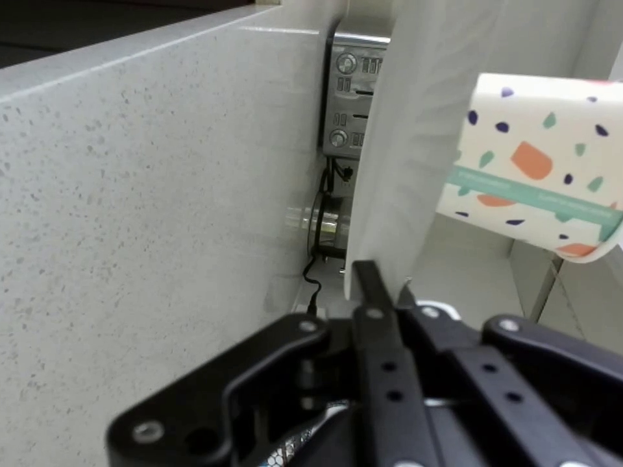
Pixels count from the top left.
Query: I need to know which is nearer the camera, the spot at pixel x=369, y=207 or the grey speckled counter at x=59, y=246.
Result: The spot at pixel x=369, y=207
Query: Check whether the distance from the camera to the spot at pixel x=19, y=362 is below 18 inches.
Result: Yes
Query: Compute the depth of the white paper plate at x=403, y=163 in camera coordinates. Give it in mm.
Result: 148 millimeters
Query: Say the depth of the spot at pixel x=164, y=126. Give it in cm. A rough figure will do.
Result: 32 centimeters
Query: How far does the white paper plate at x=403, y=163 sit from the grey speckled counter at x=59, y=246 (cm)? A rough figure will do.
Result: 18 centimeters
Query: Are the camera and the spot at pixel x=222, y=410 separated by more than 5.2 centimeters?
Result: Yes
